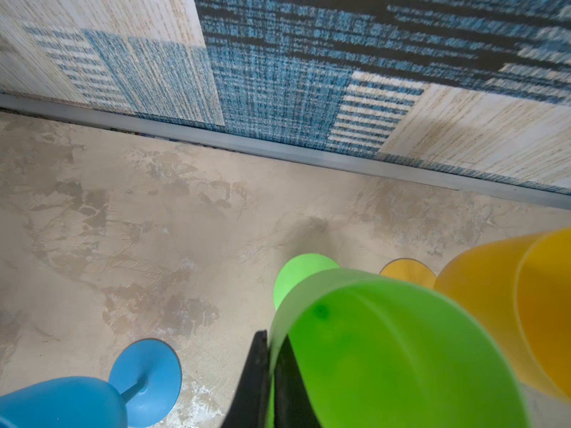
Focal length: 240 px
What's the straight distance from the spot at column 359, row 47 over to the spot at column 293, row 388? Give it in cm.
23 centimeters.

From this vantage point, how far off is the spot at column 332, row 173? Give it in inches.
12 inches.

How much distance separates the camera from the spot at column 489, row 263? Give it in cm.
14 centimeters.

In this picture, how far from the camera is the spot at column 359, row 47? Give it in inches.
8 inches.

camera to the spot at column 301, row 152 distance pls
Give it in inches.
13 inches.

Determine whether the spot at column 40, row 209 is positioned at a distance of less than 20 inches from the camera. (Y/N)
Y.

